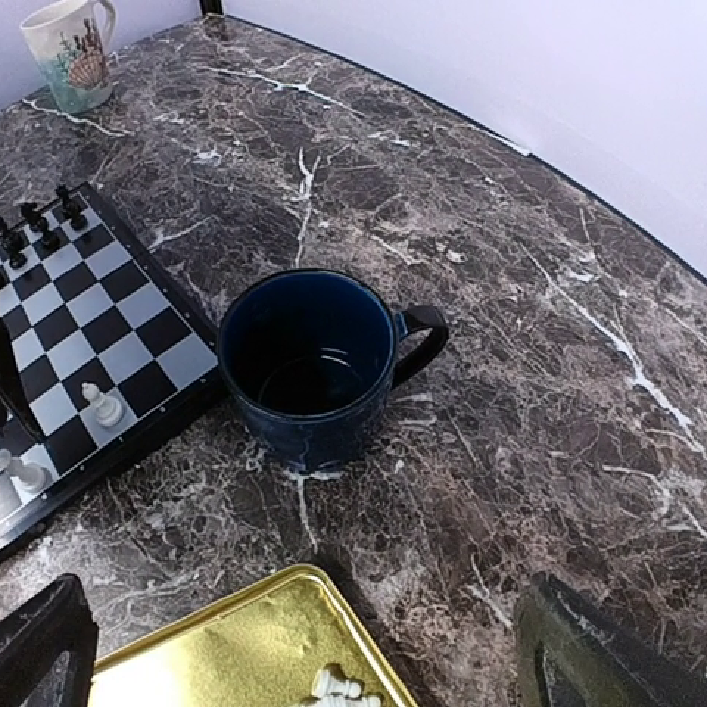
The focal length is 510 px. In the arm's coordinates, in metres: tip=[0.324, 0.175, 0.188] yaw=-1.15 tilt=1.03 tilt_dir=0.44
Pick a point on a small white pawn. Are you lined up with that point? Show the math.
Small white pawn: at (327, 684)
Going straight down, the gripper lands at: (320, 634)
Gap right in the image ≈ 0.003 m
Gap up in the image ≈ -0.027 m
Image right, in the arm's axes = (cos(yaw), sin(yaw)) = (cos(-1.15), sin(-1.15)) = (0.408, -0.913)
Image up, in the arm's axes = (-sin(yaw), cos(yaw)) = (0.913, 0.408)
Move = gap right * image right + gap up * image up = 0.003 * (0.408, -0.913) + (-0.027) * (0.913, 0.408) = (-0.023, -0.014) m
New position = tip + move = (0.324, 0.175) + (-0.023, -0.014) = (0.301, 0.161) m
Length of the move = sqrt((-0.023)^2 + (-0.014)^2) = 0.027 m
Lined up (within 0.02 m)? 0.027 >= 0.02, so no
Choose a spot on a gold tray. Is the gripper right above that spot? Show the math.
Gold tray: at (252, 648)
Going straight down, the gripper lands at: (320, 634)
Gap right in the image ≈ -0.036 m
Gap up in the image ≈ -0.008 m
Image right, in the arm's axes = (cos(yaw), sin(yaw)) = (cos(-1.15), sin(-1.15)) = (0.408, -0.913)
Image up, in the arm's axes = (-sin(yaw), cos(yaw)) = (0.913, 0.408)
Move = gap right * image right + gap up * image up = -0.036 * (0.408, -0.913) + (-0.008) * (0.913, 0.408) = (-0.022, 0.030) m
New position = tip + move = (0.324, 0.175) + (-0.022, 0.030) = (0.302, 0.205) m
Length of the move = sqrt((-0.022)^2 + 0.030^2) = 0.037 m
Lined up (within 0.02 m)? 0.037 >= 0.02, so no
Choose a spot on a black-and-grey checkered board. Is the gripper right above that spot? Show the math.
Black-and-grey checkered board: at (92, 312)
Going straight down, the gripper lands at: (320, 634)
Gap right in the image ≈ -0.165 m
Gap up in the image ≈ 0.212 m
Image right, in the arm's axes = (cos(yaw), sin(yaw)) = (cos(-1.15), sin(-1.15)) = (0.408, -0.913)
Image up, in the arm's axes = (-sin(yaw), cos(yaw)) = (0.913, 0.408)
Move = gap right * image right + gap up * image up = -0.165 * (0.408, -0.913) + 0.212 * (0.913, 0.408) = (0.126, 0.237) m
New position = tip + move = (0.324, 0.175) + (0.126, 0.237) = (0.450, 0.412) m
Length of the move = sqrt(0.126^2 + 0.237^2) = 0.268 m
Lined up (within 0.02 m)? 0.268 >= 0.02, so no
